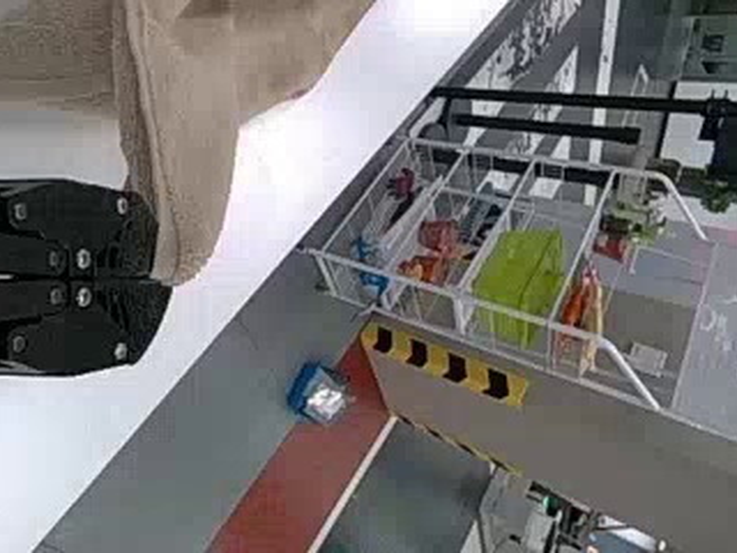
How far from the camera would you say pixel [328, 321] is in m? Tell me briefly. From where the picture was taken, pixel [328, 321] is about 2.19 m away.
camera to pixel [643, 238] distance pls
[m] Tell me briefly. Pixel [643, 238] sits 1.79 m from the camera.
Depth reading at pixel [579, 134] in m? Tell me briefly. The depth of pixel [579, 134] is 2.37 m.
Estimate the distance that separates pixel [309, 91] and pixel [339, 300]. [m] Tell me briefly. distance from pixel [309, 91] to pixel [339, 300] is roughly 1.73 m
